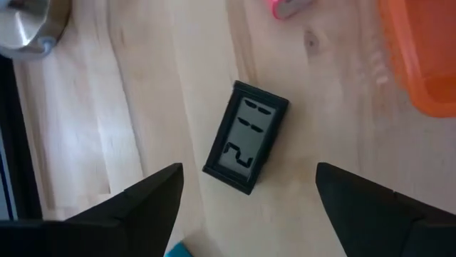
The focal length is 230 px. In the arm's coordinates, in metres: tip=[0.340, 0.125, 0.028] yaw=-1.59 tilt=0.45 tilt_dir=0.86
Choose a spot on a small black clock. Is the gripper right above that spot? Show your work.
Small black clock: at (245, 137)
Where the gripper would land: (265, 159)
Gap right in the picture ≈ -0.011 m
Gap up in the picture ≈ 0.013 m
Picture right, in the arm's axes = (cos(yaw), sin(yaw)) = (cos(-1.59), sin(-1.59)) = (-0.019, -1.000)
Picture up, in the arm's axes = (-sin(yaw), cos(yaw)) = (1.000, -0.019)
Move = gap right · picture right + gap up · picture up = -0.011 · (-0.019, -1.000) + 0.013 · (1.000, -0.019) = (0.013, 0.011) m
Goal = tip + move = (0.340, 0.125) + (0.013, 0.011) = (0.353, 0.136) m
Length of the move = √(0.013² + 0.011²) = 0.017 m
Lined up (within 0.02 m)? 0.017 < 0.02, so yes
